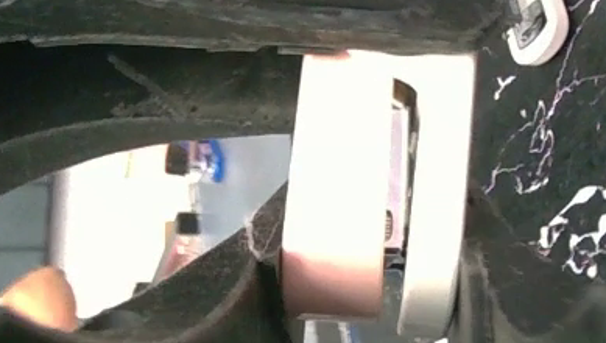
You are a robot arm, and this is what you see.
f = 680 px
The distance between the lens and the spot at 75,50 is 5.9 in.
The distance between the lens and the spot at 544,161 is 10.1 in.
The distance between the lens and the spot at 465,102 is 4.3 in.
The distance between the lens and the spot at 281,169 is 23.1 in.
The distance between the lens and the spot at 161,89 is 5.7 in.
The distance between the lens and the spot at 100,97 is 5.7 in.
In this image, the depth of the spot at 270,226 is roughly 4.5 in.
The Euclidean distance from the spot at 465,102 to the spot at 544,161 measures 6.4 in.
